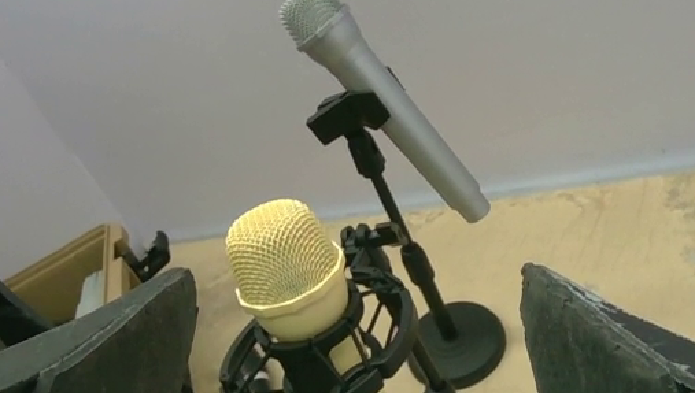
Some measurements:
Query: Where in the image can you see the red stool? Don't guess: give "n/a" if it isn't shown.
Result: n/a
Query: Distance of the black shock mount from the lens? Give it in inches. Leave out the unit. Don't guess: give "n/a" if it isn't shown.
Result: 10.0
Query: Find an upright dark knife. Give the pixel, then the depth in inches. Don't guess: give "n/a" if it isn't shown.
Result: n/a
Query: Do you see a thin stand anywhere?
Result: yes
